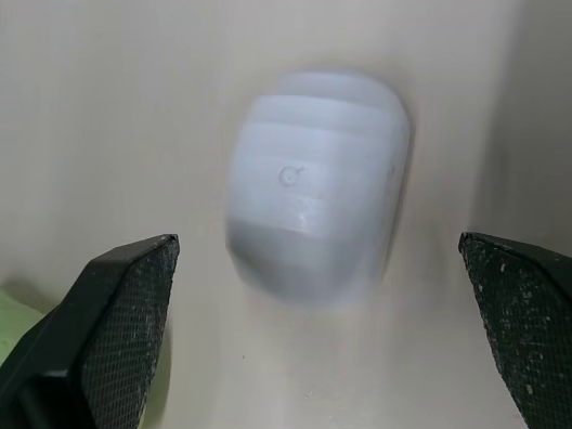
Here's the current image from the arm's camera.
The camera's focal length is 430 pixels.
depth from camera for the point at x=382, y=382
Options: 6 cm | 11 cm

11 cm

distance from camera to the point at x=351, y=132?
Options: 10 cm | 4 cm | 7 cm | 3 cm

10 cm

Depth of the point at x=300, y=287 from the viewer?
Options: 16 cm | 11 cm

11 cm

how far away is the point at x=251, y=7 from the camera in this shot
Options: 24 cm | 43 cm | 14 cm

14 cm

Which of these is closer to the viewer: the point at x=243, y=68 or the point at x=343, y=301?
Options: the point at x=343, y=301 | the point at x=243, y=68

the point at x=343, y=301

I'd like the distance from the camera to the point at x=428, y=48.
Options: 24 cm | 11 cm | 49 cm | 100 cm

11 cm

